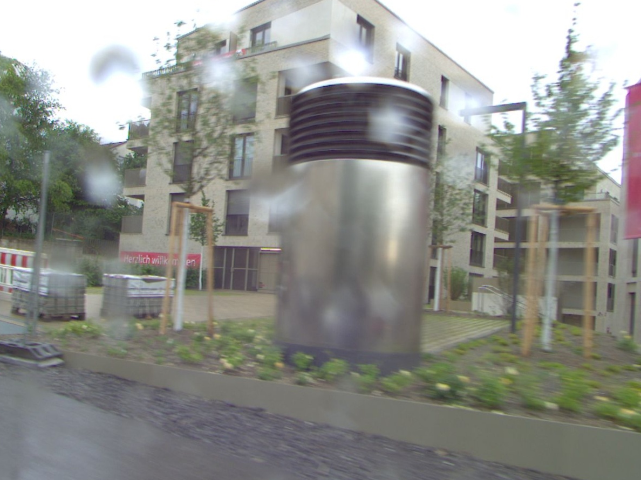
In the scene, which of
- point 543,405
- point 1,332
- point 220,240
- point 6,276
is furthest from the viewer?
point 220,240

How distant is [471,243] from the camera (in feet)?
130

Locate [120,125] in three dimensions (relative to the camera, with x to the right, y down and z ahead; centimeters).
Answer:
(-292, -162, 759)

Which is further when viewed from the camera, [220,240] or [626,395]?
[220,240]

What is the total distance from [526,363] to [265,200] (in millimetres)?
21240

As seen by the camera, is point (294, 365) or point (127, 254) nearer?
point (294, 365)

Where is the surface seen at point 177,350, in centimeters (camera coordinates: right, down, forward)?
(-170, 127, 610)

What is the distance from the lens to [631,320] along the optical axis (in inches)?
1316

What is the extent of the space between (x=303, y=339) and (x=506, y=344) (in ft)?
15.7

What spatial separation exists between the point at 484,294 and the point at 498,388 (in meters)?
16.3

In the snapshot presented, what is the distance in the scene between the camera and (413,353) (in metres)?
6.02

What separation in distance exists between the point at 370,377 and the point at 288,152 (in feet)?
9.68

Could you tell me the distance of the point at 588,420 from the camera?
4.78 m

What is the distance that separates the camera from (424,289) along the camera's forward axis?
19.8 feet

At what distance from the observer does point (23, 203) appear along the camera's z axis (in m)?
31.6

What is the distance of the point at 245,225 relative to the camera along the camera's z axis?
91.3ft

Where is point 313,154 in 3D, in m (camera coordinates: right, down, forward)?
(-0.09, -0.93, 6.18)

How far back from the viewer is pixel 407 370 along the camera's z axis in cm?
583

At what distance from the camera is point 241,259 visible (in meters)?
30.0

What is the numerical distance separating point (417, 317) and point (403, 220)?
1033 mm

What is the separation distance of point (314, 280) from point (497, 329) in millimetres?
7585

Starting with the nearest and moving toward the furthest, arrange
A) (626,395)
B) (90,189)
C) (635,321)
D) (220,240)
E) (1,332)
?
(626,395), (1,332), (220,240), (635,321), (90,189)

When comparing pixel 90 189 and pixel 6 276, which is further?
pixel 90 189
